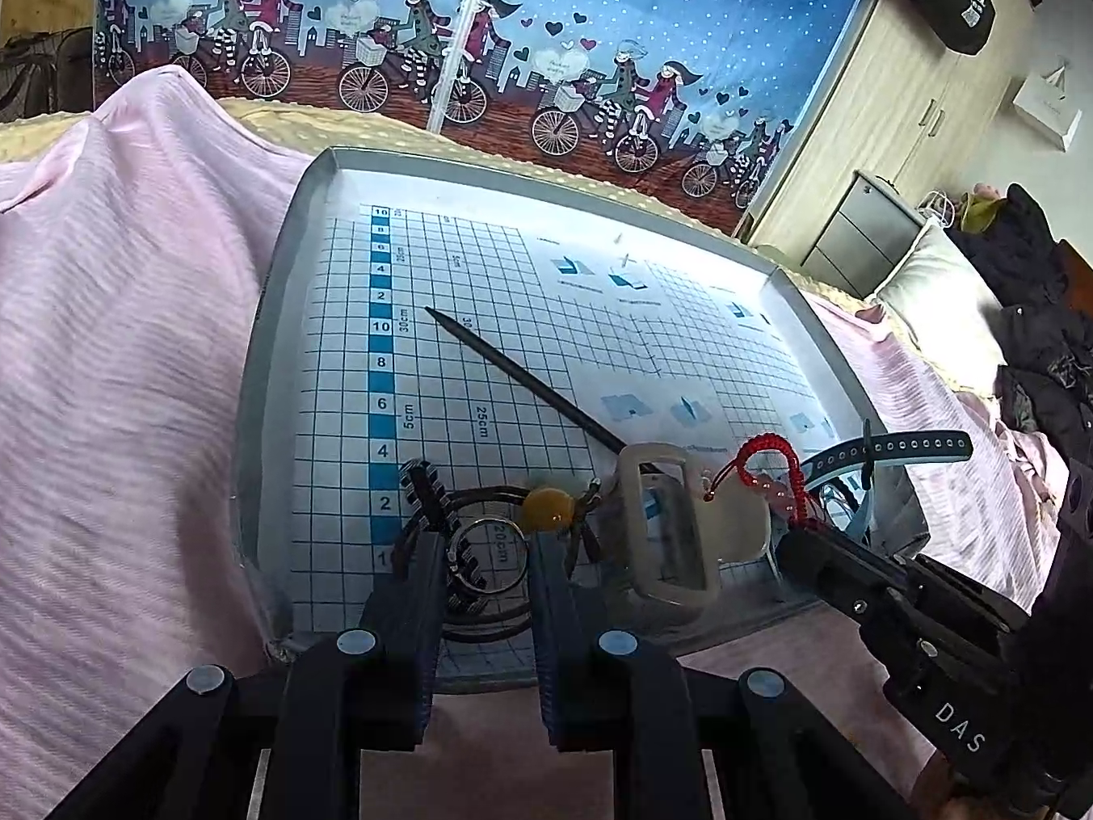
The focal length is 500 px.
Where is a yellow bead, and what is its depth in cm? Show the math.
Pixel: (548, 508)
Edges: (520, 510), (573, 510)
Size in pixels = 573 - 520 = 53 px
Actual size ≈ 1.7 cm
Depth = focal length × actual size / size in pixels = 500 × 1.7 / 53 = 16.0 cm
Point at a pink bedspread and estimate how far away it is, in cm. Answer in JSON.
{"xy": [86, 388], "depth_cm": 12.9}
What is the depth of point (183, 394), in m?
0.14
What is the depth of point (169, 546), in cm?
10.8
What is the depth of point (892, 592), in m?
0.11
